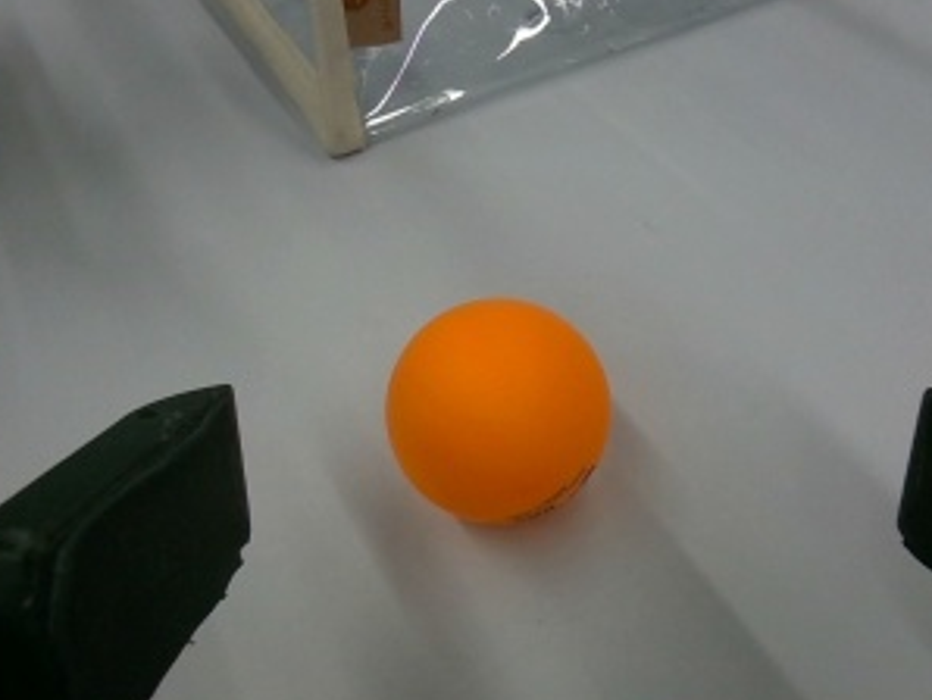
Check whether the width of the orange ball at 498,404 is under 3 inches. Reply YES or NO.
YES
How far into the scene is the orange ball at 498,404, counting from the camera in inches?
4.2 inches
